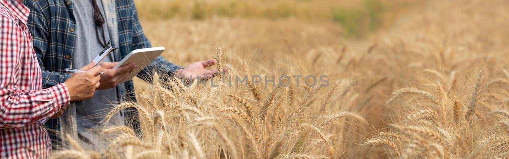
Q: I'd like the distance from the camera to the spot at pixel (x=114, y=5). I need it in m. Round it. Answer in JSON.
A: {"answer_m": 1.9}
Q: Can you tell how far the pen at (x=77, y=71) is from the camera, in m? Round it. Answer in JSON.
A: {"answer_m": 1.6}
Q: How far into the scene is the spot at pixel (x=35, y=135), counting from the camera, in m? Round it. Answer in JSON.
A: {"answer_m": 1.5}
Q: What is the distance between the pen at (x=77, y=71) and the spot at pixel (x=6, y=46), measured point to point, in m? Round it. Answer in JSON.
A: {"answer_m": 0.3}
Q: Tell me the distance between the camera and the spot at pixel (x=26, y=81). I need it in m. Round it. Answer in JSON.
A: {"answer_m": 1.4}
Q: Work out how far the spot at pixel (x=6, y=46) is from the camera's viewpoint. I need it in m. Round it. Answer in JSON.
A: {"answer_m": 1.3}
